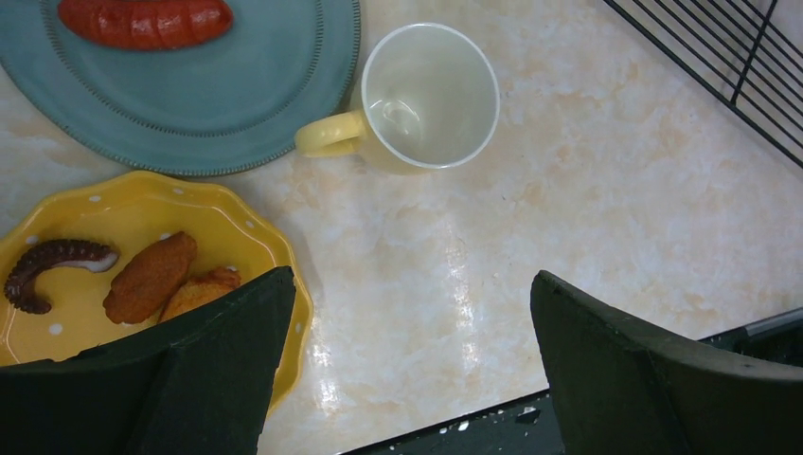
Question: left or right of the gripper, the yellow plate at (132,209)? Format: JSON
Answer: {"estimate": "left"}

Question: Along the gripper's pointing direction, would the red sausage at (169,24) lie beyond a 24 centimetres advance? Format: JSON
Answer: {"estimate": false}

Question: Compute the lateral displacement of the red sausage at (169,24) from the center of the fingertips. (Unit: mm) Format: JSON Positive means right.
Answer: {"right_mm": -147}

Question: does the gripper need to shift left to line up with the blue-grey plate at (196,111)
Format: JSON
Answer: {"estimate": true}

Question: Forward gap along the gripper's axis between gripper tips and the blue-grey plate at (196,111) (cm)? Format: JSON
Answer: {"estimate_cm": 15.5}

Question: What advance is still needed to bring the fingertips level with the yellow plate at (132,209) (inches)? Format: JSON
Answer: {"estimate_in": 3.9}

